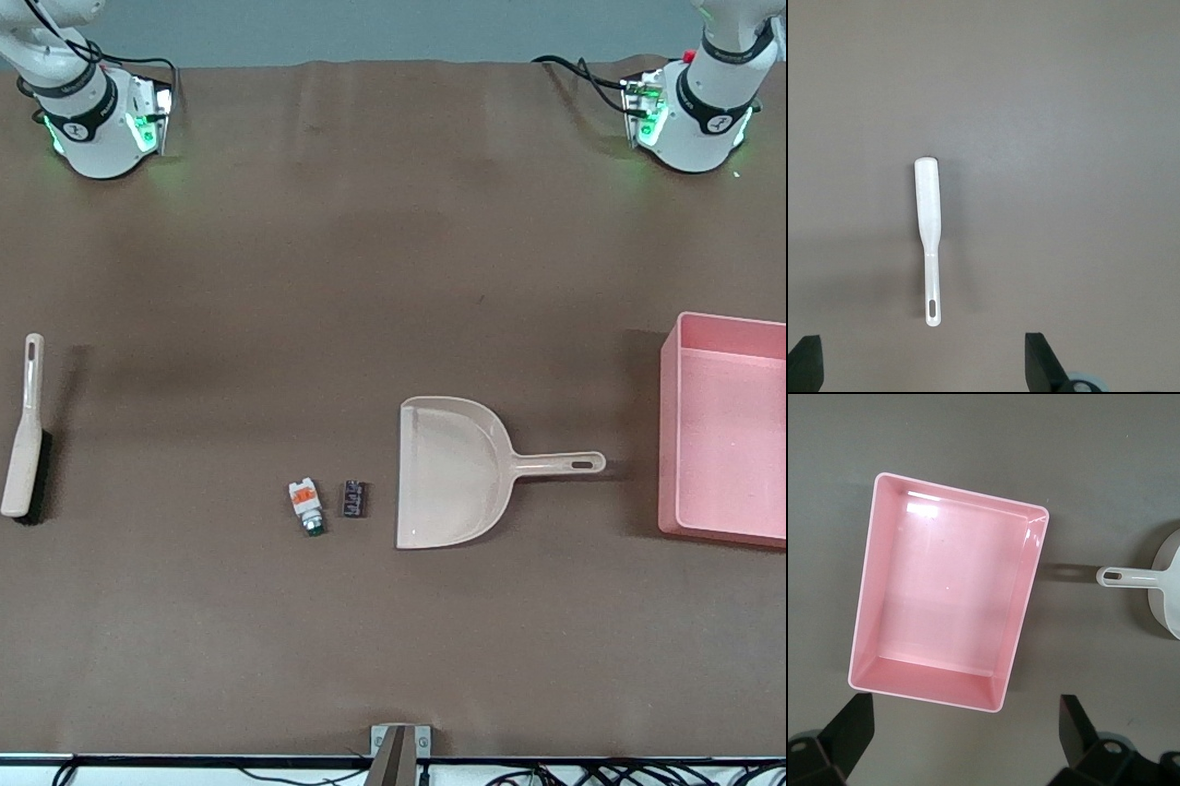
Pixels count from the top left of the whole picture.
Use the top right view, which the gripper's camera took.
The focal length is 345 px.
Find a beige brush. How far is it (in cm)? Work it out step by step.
Location: (929, 222)
Endpoints: (926, 157), (934, 326)
Size in the image = sqrt((934 - 926)^2 + (326 - 157)^2) = 169 px
Actual size ≈ 27.5 cm
Depth = focal length * actual size / size in the image = 345 * 27.5 / 169 = 56.1 cm
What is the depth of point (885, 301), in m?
0.64
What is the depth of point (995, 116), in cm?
60.4
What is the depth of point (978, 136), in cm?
60.7
